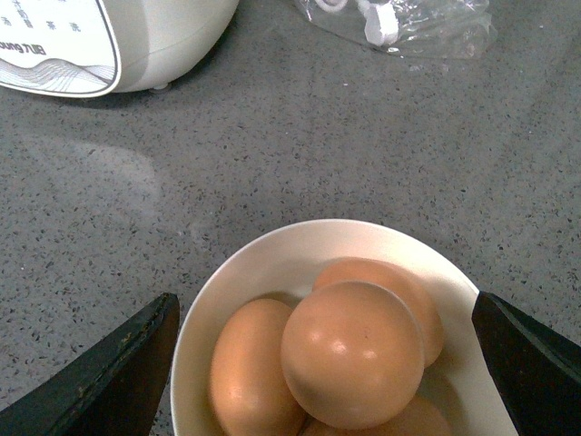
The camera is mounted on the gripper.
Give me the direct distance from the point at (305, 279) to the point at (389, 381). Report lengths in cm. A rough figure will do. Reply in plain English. About 7 cm, straight-line.
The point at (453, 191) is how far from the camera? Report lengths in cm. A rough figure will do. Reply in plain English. It's about 22 cm away.
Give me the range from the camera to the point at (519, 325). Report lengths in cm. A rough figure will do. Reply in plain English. Somewhere near 8 cm.
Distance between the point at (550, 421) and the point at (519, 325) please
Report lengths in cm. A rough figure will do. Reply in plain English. 2 cm or so.
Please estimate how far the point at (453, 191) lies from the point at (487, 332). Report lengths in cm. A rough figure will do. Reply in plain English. Just about 15 cm.
